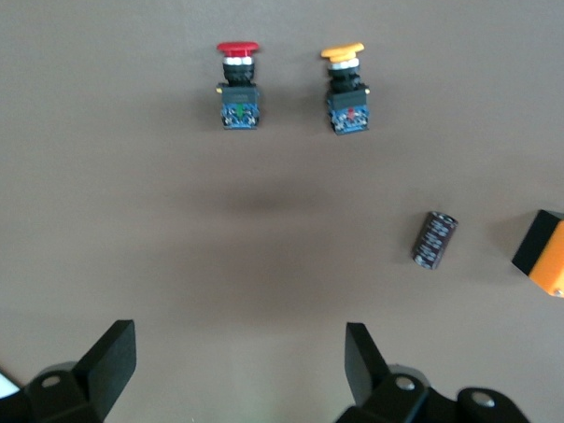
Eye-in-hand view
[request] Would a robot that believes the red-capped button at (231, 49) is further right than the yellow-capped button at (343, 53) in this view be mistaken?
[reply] yes
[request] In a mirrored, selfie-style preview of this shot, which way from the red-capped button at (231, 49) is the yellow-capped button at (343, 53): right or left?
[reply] left
